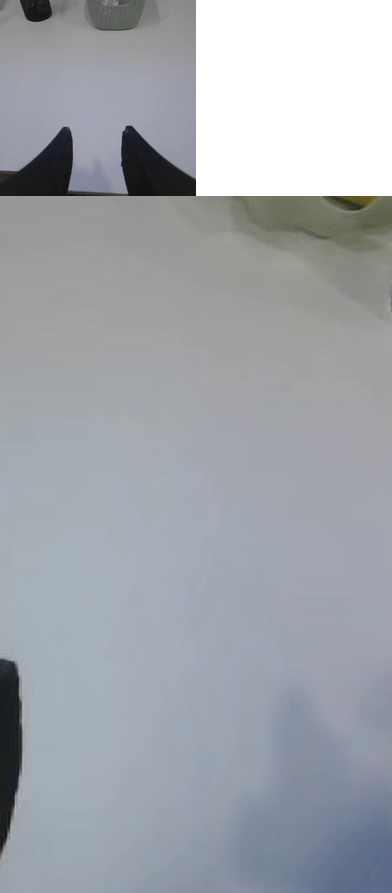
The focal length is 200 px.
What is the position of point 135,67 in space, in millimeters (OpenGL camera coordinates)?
(85, 68, -453)

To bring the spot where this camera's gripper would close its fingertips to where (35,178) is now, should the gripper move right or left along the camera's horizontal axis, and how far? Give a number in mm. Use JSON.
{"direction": "left", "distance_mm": 20}

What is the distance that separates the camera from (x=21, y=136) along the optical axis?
36.6cm

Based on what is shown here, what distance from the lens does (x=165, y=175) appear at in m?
0.072

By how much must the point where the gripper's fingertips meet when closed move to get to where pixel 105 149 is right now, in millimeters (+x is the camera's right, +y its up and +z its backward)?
(15, -67, -222)

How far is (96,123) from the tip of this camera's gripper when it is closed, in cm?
25.4

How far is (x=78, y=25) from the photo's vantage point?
559 mm

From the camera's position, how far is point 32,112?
395 millimetres

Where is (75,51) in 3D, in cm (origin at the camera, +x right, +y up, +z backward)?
(-5.6, 11.5, -49.4)

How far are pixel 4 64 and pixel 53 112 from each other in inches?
7.57

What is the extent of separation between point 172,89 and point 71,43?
0.272 m

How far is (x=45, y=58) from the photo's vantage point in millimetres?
483

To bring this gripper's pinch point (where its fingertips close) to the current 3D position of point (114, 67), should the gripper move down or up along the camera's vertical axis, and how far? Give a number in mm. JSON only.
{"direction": "up", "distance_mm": 92}

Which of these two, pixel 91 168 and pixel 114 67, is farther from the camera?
pixel 114 67

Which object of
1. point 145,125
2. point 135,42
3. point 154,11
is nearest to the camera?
point 145,125

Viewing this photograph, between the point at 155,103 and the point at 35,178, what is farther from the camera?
the point at 155,103

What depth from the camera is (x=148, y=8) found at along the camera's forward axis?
0.595 m

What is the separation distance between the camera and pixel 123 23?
0.514 meters

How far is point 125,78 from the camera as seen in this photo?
43.5 cm

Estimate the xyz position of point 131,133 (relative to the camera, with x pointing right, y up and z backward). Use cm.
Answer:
(1.7, -1.9, -10.6)

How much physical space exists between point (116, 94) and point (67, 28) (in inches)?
10.35

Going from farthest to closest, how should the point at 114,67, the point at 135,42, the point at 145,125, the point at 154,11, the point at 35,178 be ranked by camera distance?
the point at 154,11 > the point at 135,42 > the point at 114,67 > the point at 145,125 > the point at 35,178

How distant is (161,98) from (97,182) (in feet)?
0.654

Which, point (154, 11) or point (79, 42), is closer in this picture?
point (79, 42)

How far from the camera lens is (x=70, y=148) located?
10.9 cm

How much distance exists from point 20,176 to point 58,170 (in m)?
0.016

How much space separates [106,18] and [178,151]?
35.0 centimetres
